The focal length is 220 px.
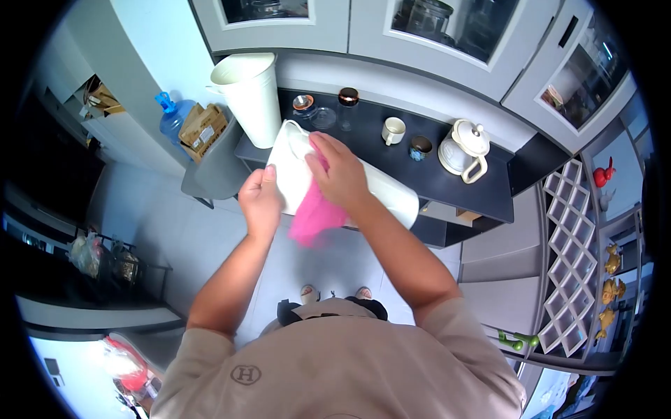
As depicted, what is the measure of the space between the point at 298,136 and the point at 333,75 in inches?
19.10

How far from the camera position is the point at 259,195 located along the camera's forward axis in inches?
12.53

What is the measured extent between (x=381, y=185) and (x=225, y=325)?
0.40 meters

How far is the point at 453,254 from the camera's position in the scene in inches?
58.37

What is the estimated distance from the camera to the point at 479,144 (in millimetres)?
584

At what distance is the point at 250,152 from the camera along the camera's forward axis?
31.73 inches

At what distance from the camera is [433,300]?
0.29 m

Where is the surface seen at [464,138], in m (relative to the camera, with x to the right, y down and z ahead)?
(0.443, -0.230, 0.591)

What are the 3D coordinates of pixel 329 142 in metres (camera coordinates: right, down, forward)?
(-0.004, -0.113, 0.362)

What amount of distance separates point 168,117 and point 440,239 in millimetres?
1880

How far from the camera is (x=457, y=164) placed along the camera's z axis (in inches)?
27.45

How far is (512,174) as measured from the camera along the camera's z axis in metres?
0.75

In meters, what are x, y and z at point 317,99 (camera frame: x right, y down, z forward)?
(-0.056, -0.427, 0.772)

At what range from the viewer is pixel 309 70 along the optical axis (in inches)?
27.30

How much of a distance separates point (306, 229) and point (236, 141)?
0.57 meters

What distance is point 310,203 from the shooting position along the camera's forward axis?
14.71 inches
